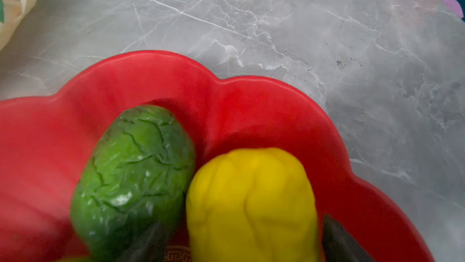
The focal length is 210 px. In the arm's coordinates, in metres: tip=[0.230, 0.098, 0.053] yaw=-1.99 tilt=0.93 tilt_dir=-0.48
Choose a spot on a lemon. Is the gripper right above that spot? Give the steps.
Lemon: at (254, 205)
Going straight down, the gripper lands at: (240, 231)
Offset right in the picture ~ 0.005 m
Offset up in the picture ~ 0.009 m
Picture right, in the arm's axes = (cos(yaw), sin(yaw)) = (cos(-1.99), sin(-1.99)) = (-0.407, -0.913)
Picture up, in the arm's axes = (-sin(yaw), cos(yaw)) = (0.913, -0.407)
Move = offset right * picture right + offset up * picture up = 0.005 * (-0.407, -0.913) + 0.009 * (0.913, -0.407) = (0.006, -0.008) m
New position = tip + move = (0.230, 0.098) + (0.006, -0.008) = (0.236, 0.090) m
Length of the move = sqrt(0.006**2 + (-0.008)**2) = 0.010 m
Lined up (within 0.02 m)? 0.010 < 0.02, so yes
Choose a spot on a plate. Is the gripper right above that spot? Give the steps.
Plate: at (23, 138)
Going straight down, the gripper lands at: (240, 231)
Offset right in the picture ~ -0.112 m
Offset up in the picture ~ 0.040 m
Picture right, in the arm's axes = (cos(yaw), sin(yaw)) = (cos(-1.99), sin(-1.99)) = (-0.407, -0.913)
Picture up, in the arm's axes = (-sin(yaw), cos(yaw)) = (0.913, -0.407)
Move = offset right * picture right + offset up * picture up = -0.112 * (-0.407, -0.913) + 0.040 * (0.913, -0.407) = (0.082, 0.086) m
New position = tip + move = (0.230, 0.098) + (0.082, 0.086) = (0.312, 0.184) m
Length of the move = sqrt(0.082**2 + 0.086**2) = 0.119 m
Lined up (within 0.02 m)? 0.119 >= 0.02, so no
